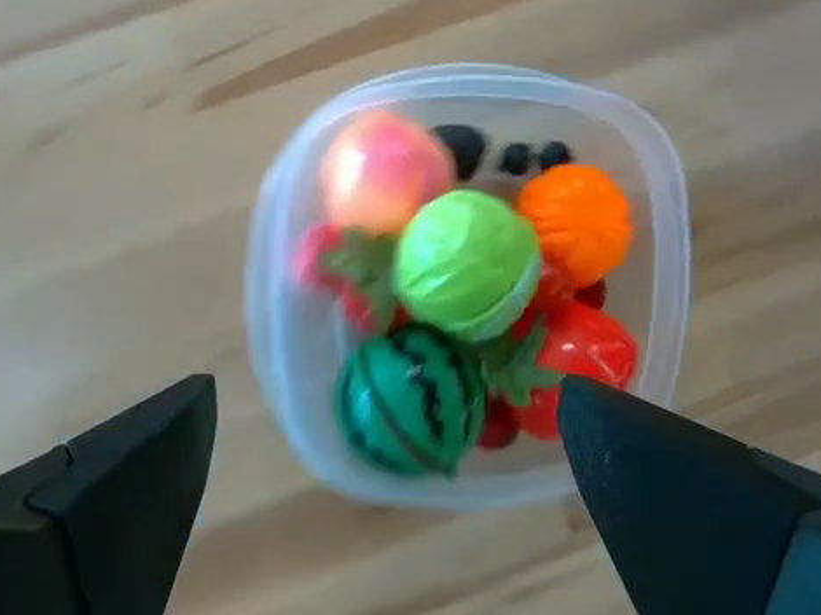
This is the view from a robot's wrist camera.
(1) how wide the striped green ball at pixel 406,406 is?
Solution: 0.057 m
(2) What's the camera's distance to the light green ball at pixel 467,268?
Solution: 0.186 m
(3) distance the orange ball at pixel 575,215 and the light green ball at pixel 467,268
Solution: 0.062 m
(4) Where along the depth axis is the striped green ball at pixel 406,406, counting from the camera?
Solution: 0.205 m
